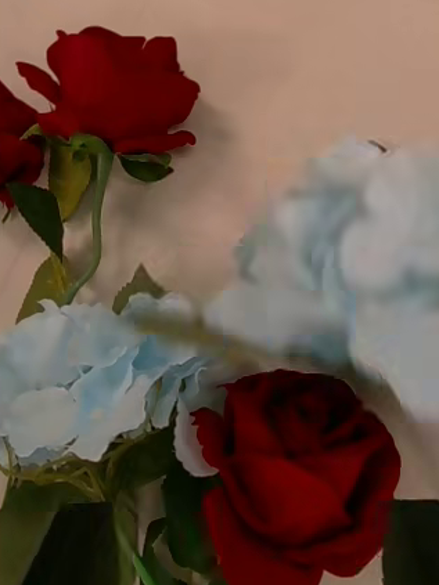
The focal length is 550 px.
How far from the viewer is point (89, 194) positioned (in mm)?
334

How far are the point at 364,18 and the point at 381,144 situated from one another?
7.1 centimetres

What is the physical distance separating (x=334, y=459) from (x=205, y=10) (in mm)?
260

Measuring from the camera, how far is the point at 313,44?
0.281 metres

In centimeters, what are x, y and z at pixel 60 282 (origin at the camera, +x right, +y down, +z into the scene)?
(-9.6, -0.6, 33.1)

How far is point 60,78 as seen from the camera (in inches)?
10.34

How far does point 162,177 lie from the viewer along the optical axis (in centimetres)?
31.2

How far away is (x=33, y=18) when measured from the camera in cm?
37.5

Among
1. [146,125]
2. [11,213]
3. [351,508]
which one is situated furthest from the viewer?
[11,213]

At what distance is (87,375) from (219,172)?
130mm

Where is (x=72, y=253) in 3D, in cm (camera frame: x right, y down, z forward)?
(-8.9, -2.4, 33.5)

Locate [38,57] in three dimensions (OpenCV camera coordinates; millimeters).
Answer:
(-126, -164, 369)

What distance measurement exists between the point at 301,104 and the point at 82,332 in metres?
0.161

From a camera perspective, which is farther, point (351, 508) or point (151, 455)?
point (151, 455)

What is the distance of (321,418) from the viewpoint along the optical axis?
22.2cm

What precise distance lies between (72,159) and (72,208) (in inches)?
1.19

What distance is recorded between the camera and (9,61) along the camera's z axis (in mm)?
381

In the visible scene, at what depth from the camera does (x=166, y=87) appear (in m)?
0.261

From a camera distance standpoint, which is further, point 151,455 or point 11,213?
point 11,213

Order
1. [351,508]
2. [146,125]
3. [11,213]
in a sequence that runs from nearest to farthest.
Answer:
[351,508]
[146,125]
[11,213]

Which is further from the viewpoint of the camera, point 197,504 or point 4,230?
point 4,230

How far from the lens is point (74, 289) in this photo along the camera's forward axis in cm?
32.4

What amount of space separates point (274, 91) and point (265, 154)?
3.6 centimetres
